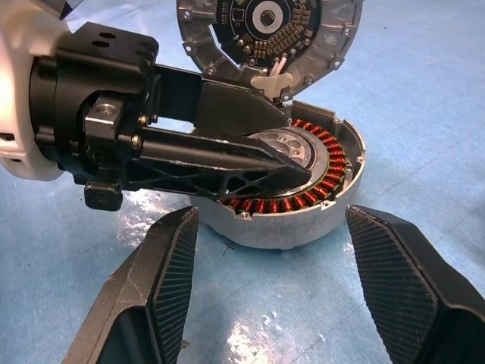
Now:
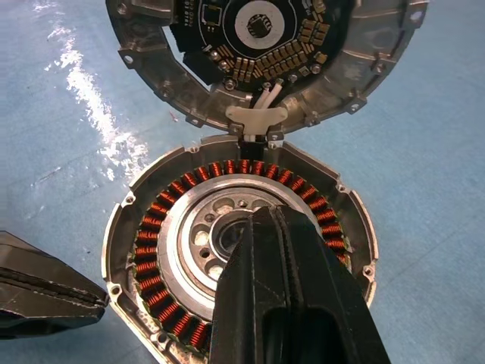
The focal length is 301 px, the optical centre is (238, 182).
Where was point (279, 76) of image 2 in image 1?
[283, 50]
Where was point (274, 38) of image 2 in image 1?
[277, 24]
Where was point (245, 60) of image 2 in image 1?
[261, 42]
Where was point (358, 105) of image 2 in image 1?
[339, 62]
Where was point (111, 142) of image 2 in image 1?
hidden
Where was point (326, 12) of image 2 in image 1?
[307, 2]
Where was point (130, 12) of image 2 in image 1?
[191, 17]
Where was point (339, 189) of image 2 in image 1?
[336, 122]
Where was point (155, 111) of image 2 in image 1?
hidden
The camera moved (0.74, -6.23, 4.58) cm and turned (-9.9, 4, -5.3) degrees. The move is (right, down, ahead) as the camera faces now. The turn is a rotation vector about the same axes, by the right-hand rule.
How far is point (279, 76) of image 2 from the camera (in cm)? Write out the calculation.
In image 1: (283, 50)
Lens distortion: small
With the camera's turn undone = (283, 50) rotated by (9.9, -4, 5.3) degrees = (281, -12)
Shift in y = -12 − 76 = -88 px
Pixels from centre = -12 − 182 = -194 px
Depth = (focal length × move down − pixels from centre × move ahead) / shift = (301 × (-6.23) − (-194) × 4.58) / (-88) = (-1875.23 − (-888.52)) / (-88) = -986.71 / (-88) = 11.2 cm
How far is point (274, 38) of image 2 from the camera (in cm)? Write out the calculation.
In image 1: (277, 24)
Lens distortion: small
With the camera's turn undone = (277, 24) rotated by (9.9, -4, 5.3) degrees = (278, -44)
Shift in y = -44 − 38 = -82 px
Pixels from centre = -44 − 182 = -226 px
Depth = (focal length × move down − pixels from centre × move ahead) / shift = (301 × (-6.23) − (-226) × 4.58) / (-82) = (-1875.23 − (-1035.08)) / (-82) = -840.15 / (-82) = 10.2 cm
